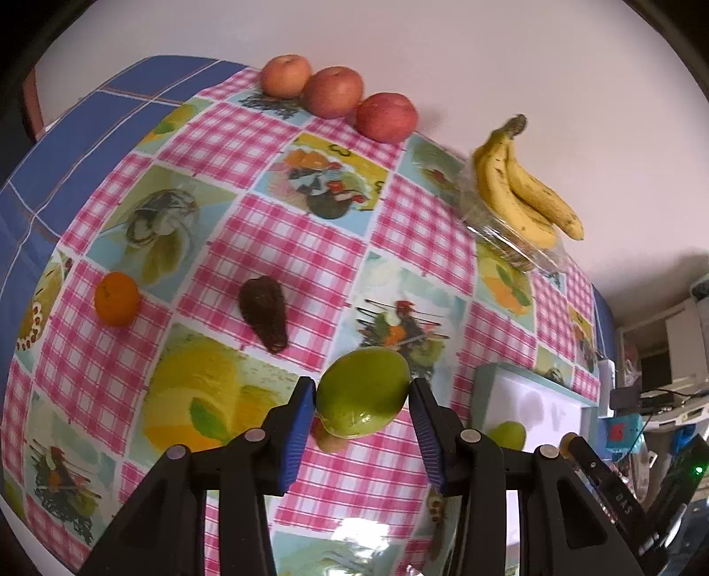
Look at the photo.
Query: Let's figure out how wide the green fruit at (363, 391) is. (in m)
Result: 0.043 m
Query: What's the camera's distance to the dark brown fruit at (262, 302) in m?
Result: 0.172 m
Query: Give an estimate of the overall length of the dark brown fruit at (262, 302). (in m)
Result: 0.053 m
